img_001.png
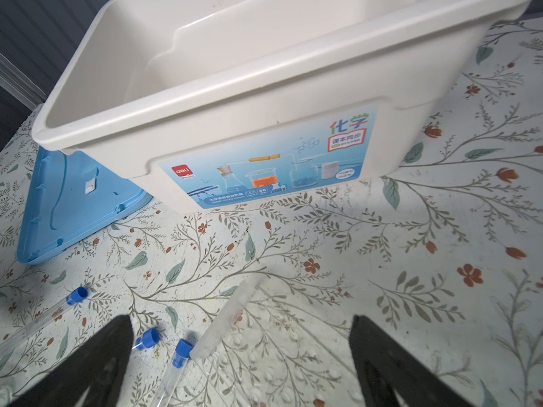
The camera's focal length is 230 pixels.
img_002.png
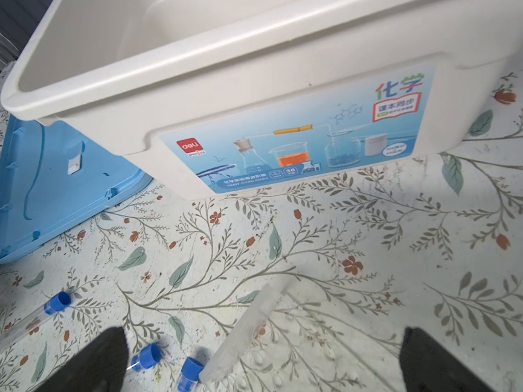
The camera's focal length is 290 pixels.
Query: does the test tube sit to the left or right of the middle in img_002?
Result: Left.
